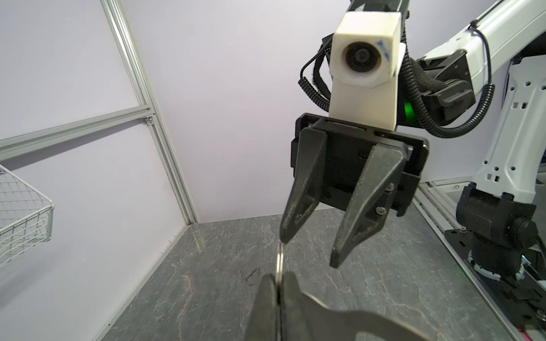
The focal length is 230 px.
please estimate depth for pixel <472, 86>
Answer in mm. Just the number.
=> 244
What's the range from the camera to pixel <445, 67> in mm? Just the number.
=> 231
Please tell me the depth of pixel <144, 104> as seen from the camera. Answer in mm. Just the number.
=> 698
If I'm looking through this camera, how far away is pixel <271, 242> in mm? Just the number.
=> 618
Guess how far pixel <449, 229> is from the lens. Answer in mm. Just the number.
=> 505
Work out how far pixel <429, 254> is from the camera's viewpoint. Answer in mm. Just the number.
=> 471
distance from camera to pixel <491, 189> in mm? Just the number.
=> 363
